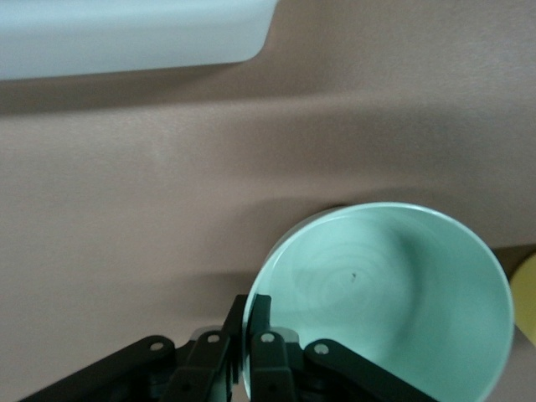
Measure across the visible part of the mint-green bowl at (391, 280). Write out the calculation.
True size: about 10.3 cm
Edge pixels: (278, 243), (512, 335)
Size in pixels = sqrt((512 - 278)^2 + (335 - 243)^2) = 251 px
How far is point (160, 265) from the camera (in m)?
0.170
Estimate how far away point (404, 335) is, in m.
0.175
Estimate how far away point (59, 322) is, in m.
0.179
